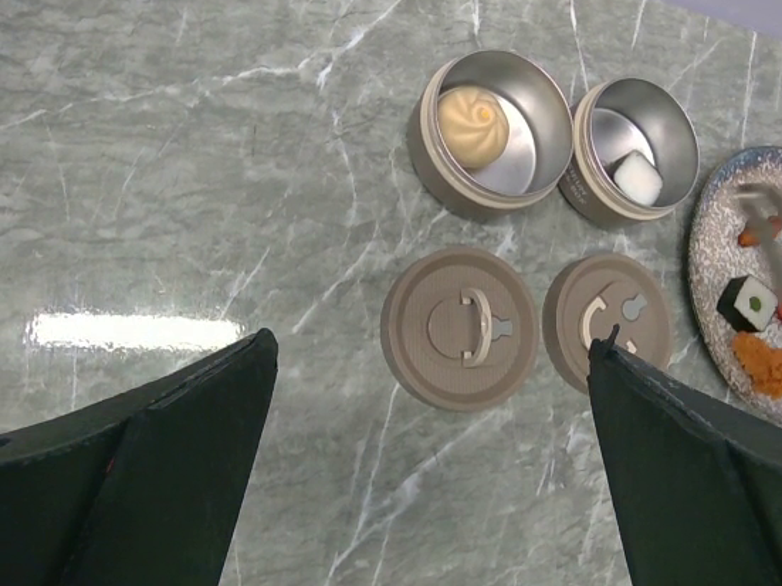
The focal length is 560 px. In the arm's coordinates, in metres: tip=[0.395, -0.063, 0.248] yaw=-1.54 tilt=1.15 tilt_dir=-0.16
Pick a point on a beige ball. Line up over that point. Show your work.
Beige ball: at (474, 126)
Where the gripper would land: (303, 383)
Gap right in the picture ≈ 0.098 m
Gap up in the picture ≈ 0.178 m
Picture right, in the arm's axes = (cos(yaw), sin(yaw)) = (cos(-1.54), sin(-1.54)) = (0.031, -1.000)
Picture up, in the arm's axes = (-sin(yaw), cos(yaw)) = (1.000, 0.031)
Move = gap right × picture right + gap up × picture up = 0.098 × (0.031, -1.000) + 0.178 × (1.000, 0.031) = (0.181, -0.092) m
Goal = tip + move = (0.395, -0.063) + (0.181, -0.092) = (0.576, -0.155) m
Distance to move = √(0.181² + (-0.092)²) = 0.203 m
Lined up already (within 0.02 m)? 0.203 ≥ 0.02, so no
